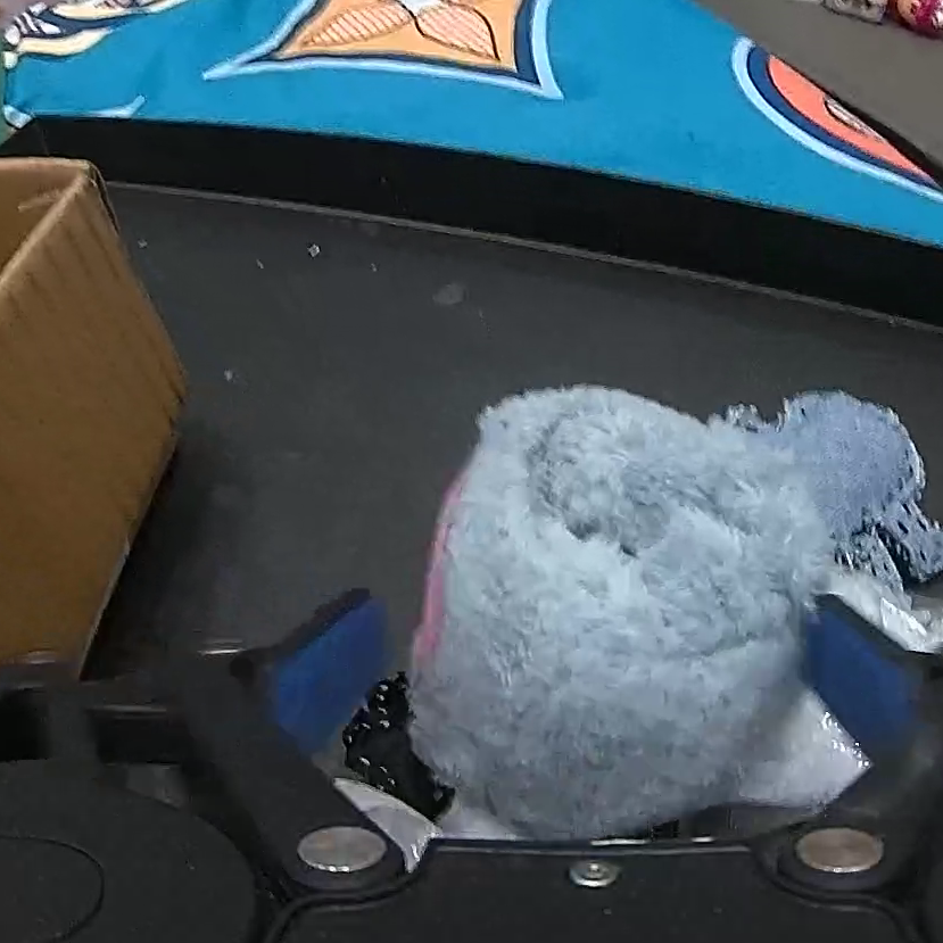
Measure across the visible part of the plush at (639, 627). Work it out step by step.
True size ≈ 6.5 cm
Edges: (429, 582), (800, 662)
Size in the image = √((800 − 429)² + (662 − 582)²) = 380 px
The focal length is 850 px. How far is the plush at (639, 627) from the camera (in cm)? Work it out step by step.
Distance = focal length × true size / size in the image = 850 × 6.5 / 380 = 14.5 cm
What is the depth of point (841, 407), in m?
0.232
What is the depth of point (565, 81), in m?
0.380
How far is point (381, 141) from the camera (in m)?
0.277
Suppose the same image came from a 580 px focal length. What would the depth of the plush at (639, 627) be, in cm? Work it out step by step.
Distance = focal length × true size / size in the image = 580 × 6.5 / 380 = 9.9 cm
